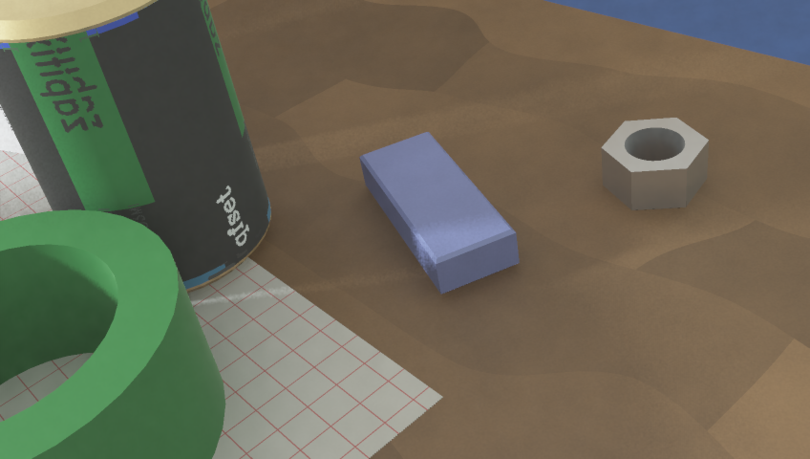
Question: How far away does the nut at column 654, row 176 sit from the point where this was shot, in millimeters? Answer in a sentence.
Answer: The range from the camera to the nut at column 654, row 176 is 324 millimeters.

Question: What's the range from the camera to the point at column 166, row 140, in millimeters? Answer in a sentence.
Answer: From where the picture was taken, the point at column 166, row 140 is about 299 millimeters away.

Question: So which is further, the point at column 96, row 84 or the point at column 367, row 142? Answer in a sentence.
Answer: Between the point at column 96, row 84 and the point at column 367, row 142, the greater distance from the camera belongs to the point at column 367, row 142.

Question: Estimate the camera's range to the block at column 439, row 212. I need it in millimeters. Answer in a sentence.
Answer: From the viewpoint of this photo, the block at column 439, row 212 is 325 millimeters away.

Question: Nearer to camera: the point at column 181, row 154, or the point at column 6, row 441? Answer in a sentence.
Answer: Looking at the point at column 181, row 154 and the point at column 6, row 441, the camera sits closer to the point at column 6, row 441.

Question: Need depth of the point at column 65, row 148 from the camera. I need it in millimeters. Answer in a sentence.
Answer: The scene depth at the point at column 65, row 148 is 294 millimeters.

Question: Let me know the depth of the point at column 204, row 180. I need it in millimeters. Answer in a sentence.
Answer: From the lens, the point at column 204, row 180 is about 315 millimeters away.

